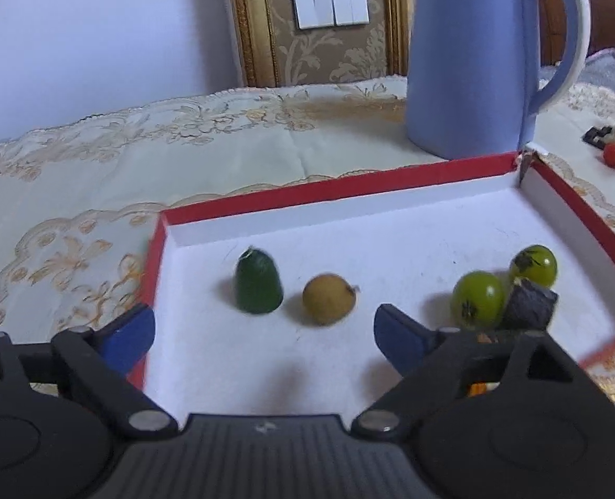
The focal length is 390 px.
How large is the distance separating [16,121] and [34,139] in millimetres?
336

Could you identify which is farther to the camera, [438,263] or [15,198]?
[15,198]

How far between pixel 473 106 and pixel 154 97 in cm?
73.8

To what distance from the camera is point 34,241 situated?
0.306 m

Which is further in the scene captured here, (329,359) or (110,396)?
(329,359)

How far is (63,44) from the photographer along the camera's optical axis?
658mm

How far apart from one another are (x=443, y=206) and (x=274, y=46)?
0.624 m

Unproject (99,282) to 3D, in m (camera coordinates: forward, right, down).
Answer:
(0.265, -0.155, 0.027)

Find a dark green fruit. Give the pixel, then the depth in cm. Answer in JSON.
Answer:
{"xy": [257, 283], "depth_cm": 22.7}

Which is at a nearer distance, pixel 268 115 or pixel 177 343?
pixel 177 343

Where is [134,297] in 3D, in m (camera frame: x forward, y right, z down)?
(0.256, -0.121, 0.036)

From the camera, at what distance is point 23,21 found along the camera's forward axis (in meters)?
0.585

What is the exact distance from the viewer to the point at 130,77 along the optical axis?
763 millimetres

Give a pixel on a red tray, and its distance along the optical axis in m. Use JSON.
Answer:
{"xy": [328, 190], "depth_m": 0.291}

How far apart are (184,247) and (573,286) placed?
0.292 metres

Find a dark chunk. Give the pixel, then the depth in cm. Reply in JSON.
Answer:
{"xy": [530, 304], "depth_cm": 18.9}

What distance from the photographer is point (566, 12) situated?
0.242 meters

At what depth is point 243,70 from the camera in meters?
0.760

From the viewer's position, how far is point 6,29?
1.889 feet

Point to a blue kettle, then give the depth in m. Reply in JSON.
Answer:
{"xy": [476, 55], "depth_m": 0.302}

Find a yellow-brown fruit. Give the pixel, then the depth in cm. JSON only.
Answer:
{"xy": [328, 299], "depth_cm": 21.8}

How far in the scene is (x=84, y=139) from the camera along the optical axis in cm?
48.2
